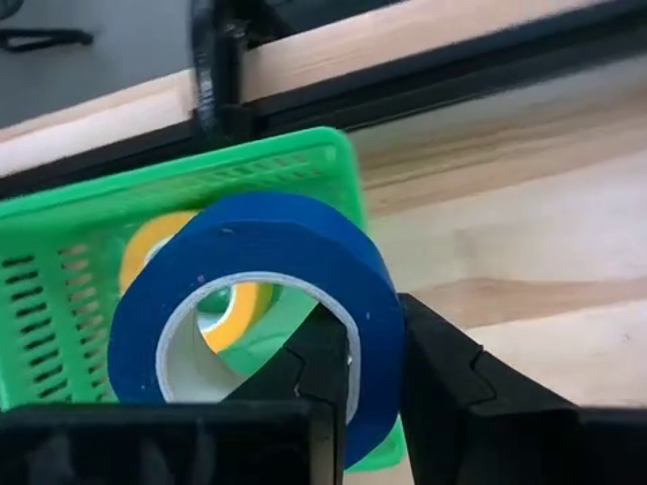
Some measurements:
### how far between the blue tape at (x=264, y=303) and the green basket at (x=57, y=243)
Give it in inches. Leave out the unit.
3.9

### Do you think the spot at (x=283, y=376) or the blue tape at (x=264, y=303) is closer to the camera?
spot at (x=283, y=376)

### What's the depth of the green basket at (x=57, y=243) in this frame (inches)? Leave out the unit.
7.6

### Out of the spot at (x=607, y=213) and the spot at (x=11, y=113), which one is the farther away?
spot at (x=11, y=113)

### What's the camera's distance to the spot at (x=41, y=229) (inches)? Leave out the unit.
7.1

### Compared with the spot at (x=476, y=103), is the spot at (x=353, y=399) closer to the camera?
yep

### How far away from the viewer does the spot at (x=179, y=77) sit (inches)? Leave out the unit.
7.6

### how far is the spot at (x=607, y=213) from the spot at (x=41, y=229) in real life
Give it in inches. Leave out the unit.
9.1

